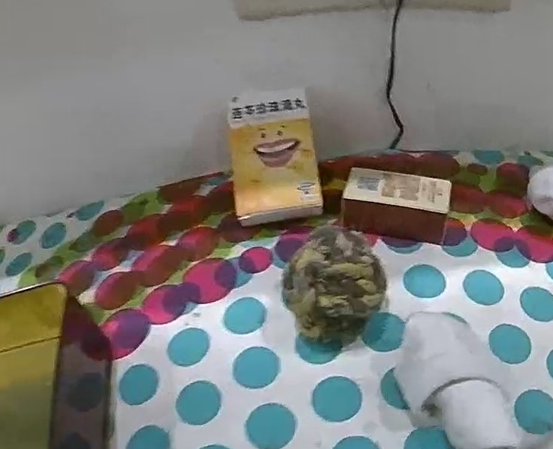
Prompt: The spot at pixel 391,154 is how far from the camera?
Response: 338 mm

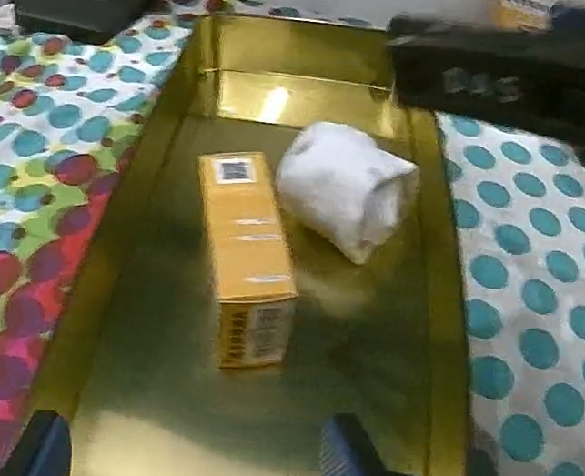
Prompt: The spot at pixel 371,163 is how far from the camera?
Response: 267 mm

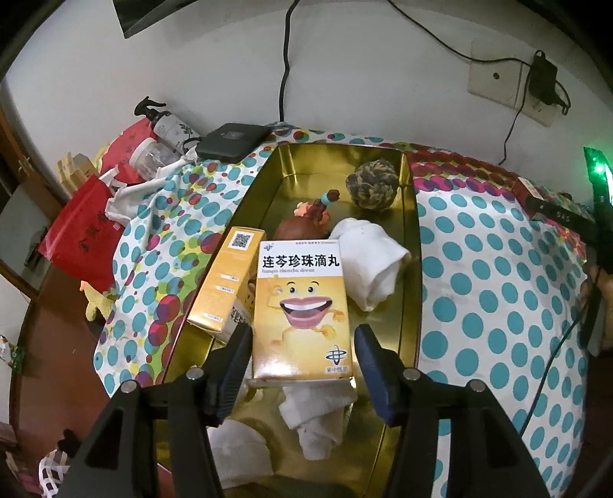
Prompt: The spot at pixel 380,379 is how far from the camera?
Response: 69 mm

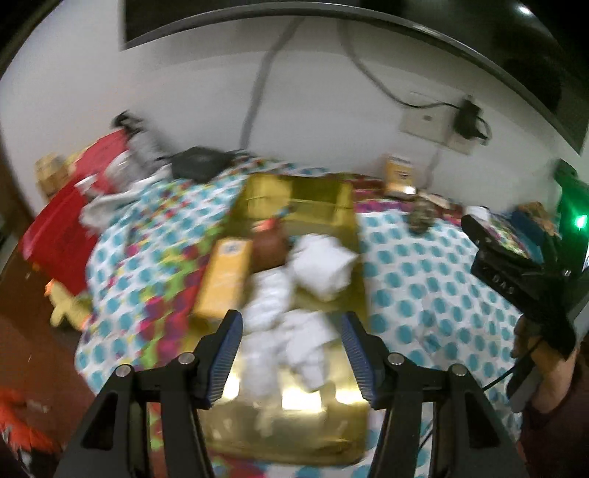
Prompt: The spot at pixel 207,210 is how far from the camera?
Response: 335 mm

